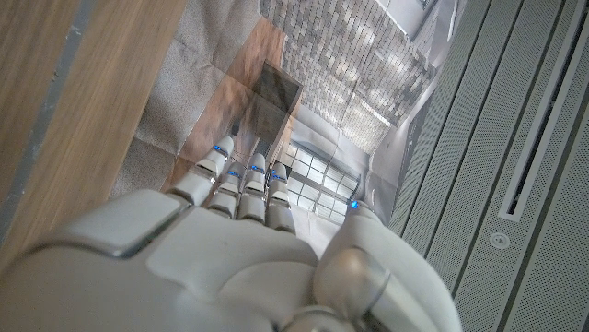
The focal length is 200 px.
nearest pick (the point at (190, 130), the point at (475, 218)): the point at (190, 130)
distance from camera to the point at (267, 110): 0.552 m
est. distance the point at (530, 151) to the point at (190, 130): 1.536 m
